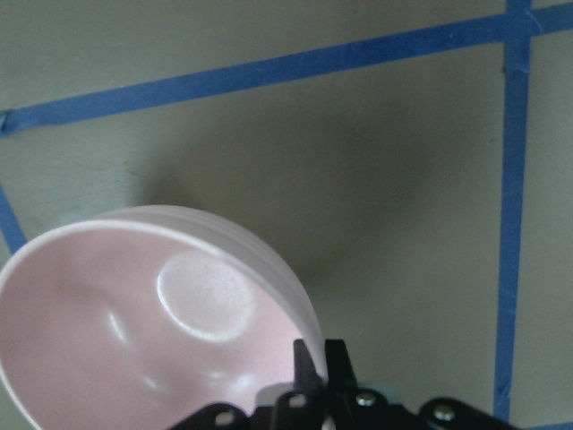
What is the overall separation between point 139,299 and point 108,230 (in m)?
0.040

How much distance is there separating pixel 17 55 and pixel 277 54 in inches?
4.11

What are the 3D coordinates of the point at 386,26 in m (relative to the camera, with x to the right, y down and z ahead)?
(0.038, -0.074, 0.162)

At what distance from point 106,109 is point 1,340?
0.317 ft

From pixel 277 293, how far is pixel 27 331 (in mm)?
97

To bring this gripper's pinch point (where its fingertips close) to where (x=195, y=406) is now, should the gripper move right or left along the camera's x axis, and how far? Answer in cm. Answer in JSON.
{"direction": "left", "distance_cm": 5.3}

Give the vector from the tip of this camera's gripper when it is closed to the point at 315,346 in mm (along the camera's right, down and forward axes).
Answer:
(-3, -14, -21)

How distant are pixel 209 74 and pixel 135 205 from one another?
7.0cm

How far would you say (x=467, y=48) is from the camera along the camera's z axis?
0.165 metres

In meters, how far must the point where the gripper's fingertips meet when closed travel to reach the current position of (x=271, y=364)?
0.031

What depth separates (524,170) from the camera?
7.32 inches

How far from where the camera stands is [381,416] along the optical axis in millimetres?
106

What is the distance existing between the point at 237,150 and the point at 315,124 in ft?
0.117

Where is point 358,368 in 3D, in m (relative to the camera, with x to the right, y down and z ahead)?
(0.040, 0.086, 0.234)

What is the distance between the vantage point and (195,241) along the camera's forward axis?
131 mm

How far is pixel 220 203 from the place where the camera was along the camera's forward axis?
19.2 centimetres

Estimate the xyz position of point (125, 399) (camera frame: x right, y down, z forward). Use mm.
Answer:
(-69, 78, 177)

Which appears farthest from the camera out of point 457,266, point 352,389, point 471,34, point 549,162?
point 457,266

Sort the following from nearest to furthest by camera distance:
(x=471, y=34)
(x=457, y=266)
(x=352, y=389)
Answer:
(x=352, y=389) < (x=471, y=34) < (x=457, y=266)

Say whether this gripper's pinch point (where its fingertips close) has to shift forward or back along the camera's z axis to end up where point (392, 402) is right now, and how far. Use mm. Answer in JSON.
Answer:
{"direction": "back", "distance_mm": 44}

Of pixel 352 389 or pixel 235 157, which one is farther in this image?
pixel 235 157

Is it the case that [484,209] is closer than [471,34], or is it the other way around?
[471,34]

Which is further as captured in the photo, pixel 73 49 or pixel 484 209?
pixel 484 209

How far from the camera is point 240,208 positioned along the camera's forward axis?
0.193 metres

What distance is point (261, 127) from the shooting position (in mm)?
178

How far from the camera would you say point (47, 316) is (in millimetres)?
160

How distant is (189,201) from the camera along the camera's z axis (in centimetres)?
19.3
